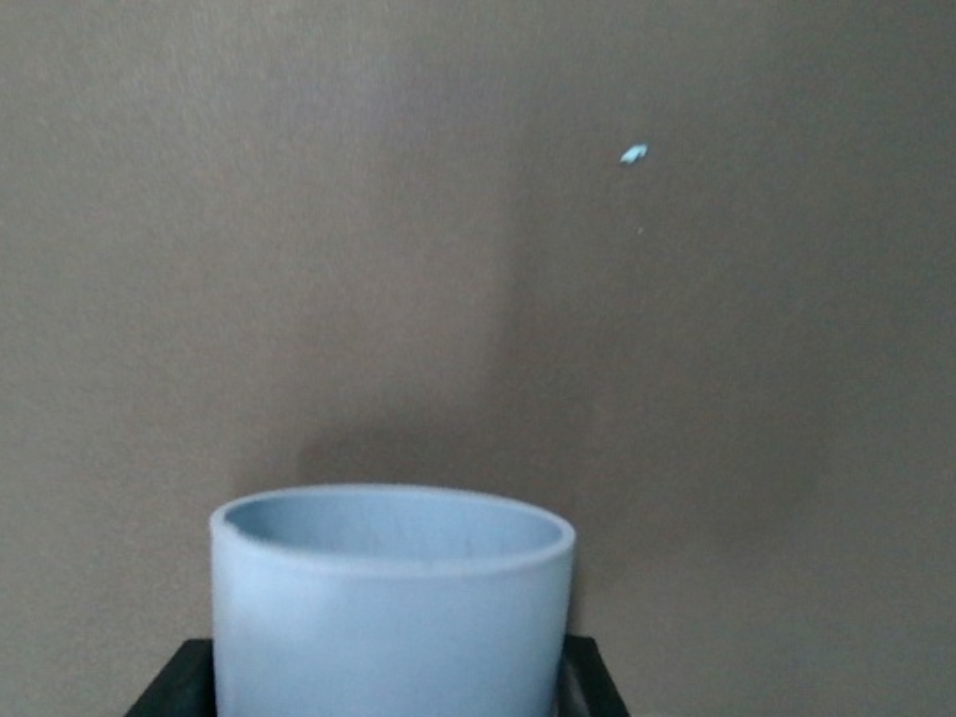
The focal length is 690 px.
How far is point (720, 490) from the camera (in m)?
0.191
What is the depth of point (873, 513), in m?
0.193
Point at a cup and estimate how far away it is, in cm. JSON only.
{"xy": [390, 618], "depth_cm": 11.2}
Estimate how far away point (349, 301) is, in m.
0.186
